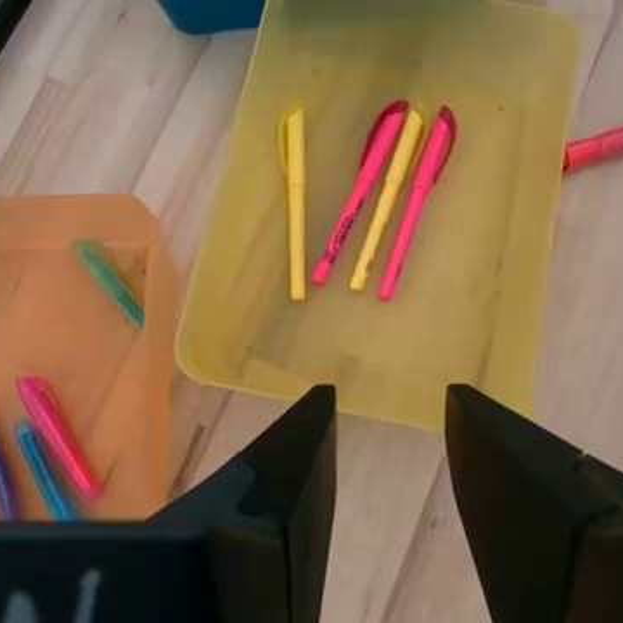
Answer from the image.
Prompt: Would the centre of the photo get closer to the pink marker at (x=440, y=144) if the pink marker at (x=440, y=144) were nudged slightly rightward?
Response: no

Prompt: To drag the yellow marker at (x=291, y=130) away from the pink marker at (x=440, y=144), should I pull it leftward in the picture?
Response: yes

